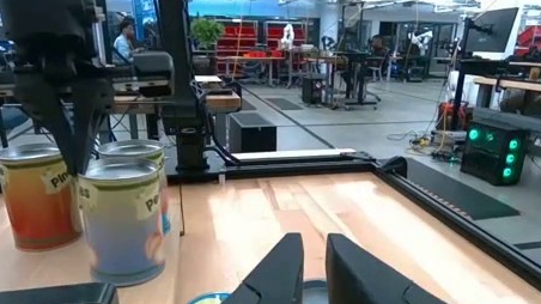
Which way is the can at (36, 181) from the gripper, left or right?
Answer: Left.
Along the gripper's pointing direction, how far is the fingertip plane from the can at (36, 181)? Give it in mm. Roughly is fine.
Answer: Approximately 264 millimeters.
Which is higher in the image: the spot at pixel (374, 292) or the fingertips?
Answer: The fingertips.
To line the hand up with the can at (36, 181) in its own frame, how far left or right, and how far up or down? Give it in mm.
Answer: Left: 255 millimeters, down: 72 millimeters.
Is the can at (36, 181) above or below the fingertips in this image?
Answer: Above.
